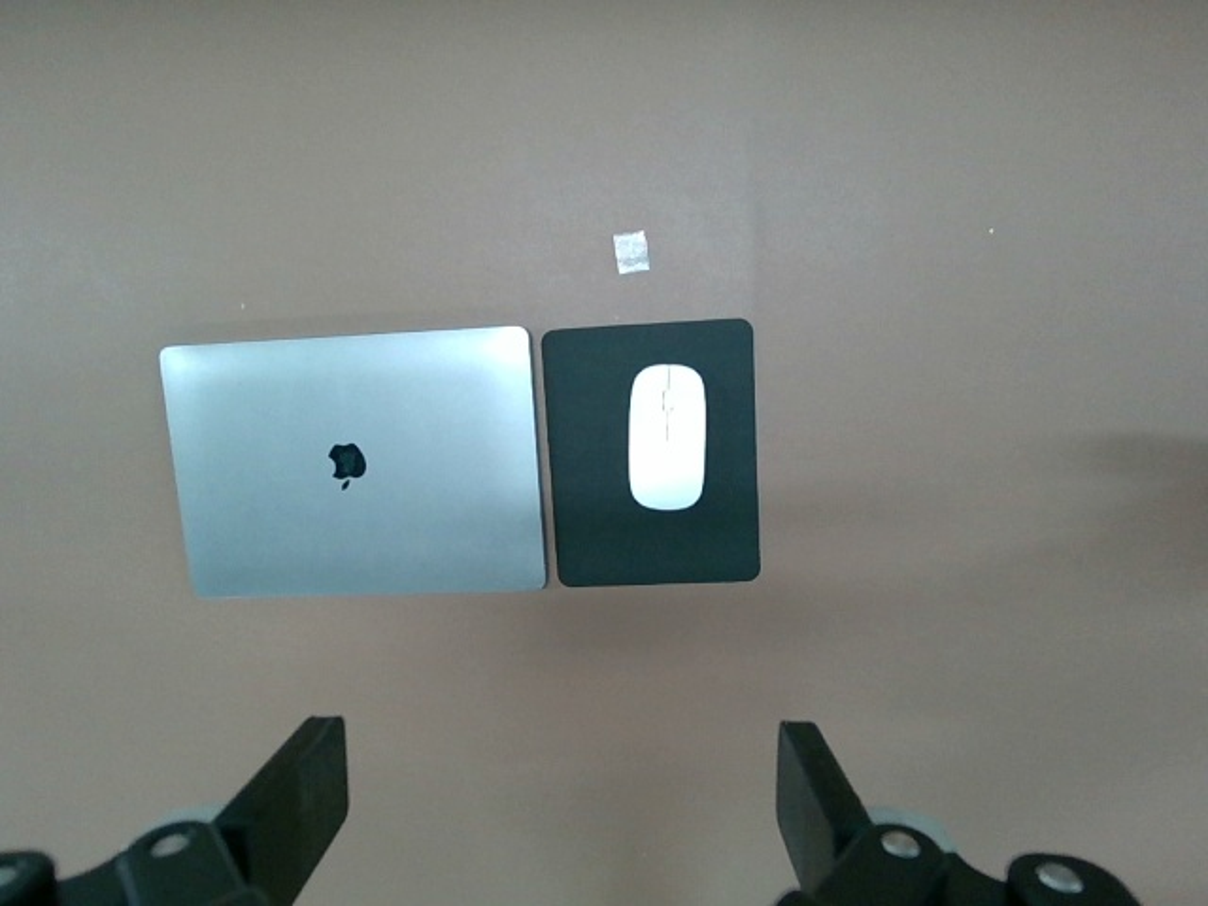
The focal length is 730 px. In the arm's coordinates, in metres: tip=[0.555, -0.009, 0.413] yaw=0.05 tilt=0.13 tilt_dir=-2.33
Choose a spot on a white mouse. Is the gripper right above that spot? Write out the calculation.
White mouse: at (665, 435)
Spot straight below the gripper: (644, 447)
Offset right in the image ≈ 0.015 m
Offset up in the image ≈ 0.009 m
Image right, in the arm's axes = (cos(yaw), sin(yaw)) = (cos(0.05), sin(0.05)) = (0.999, 0.050)
Image up, in the arm's axes = (-sin(yaw), cos(yaw)) = (-0.050, 0.999)
Move = offset right * image right + offset up * image up = 0.015 * (0.999, 0.050) + 0.009 * (-0.050, 0.999) = (0.015, 0.010) m
New position = tip + move = (0.555, -0.009) + (0.015, 0.010) = (0.570, 0.001) m
Distance to move = sqrt(0.015^2 + 0.010^2) = 0.018 m
Lined up (within 0.02 m)? 0.018 < 0.02, so yes
